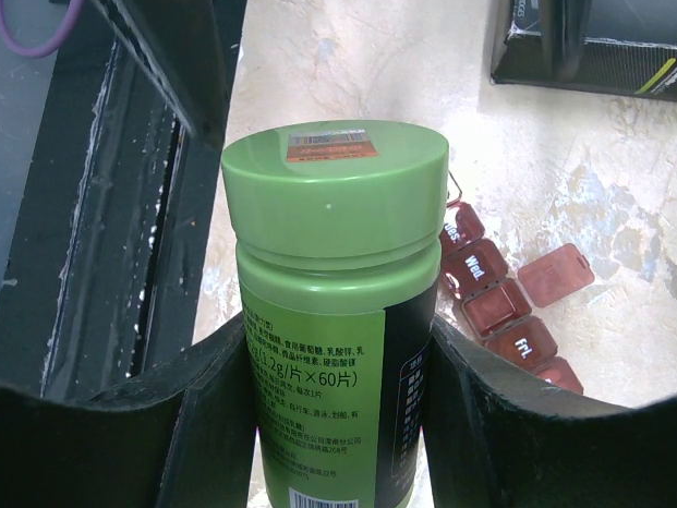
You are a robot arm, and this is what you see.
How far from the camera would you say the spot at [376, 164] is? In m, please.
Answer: Approximately 0.080 m
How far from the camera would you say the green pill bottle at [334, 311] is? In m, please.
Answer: Approximately 0.085 m
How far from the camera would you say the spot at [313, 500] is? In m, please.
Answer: Approximately 0.113 m
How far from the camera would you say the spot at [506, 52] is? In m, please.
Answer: Approximately 0.283 m
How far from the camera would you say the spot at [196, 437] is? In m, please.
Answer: Approximately 0.074 m
